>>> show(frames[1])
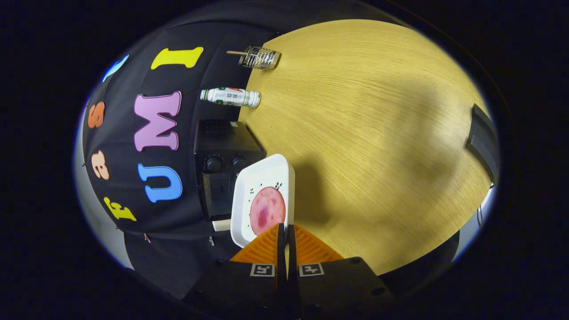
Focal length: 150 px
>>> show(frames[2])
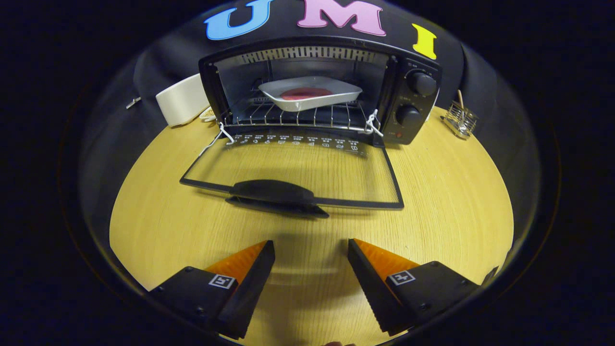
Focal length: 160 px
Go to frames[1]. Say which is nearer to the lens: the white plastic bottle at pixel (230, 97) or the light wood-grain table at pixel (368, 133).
The light wood-grain table.
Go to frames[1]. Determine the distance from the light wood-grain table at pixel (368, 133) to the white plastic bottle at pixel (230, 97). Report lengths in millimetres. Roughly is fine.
390 mm.
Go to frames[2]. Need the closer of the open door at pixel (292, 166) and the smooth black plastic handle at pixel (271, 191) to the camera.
The smooth black plastic handle.
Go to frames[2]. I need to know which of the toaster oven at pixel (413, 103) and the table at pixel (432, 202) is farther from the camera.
The table.
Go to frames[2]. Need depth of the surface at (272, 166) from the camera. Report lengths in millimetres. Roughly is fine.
212 mm.
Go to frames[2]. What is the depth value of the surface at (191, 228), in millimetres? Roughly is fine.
152 mm.
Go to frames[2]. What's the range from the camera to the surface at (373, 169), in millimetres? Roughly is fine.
210 mm.
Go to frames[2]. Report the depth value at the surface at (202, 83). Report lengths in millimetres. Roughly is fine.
148 mm.
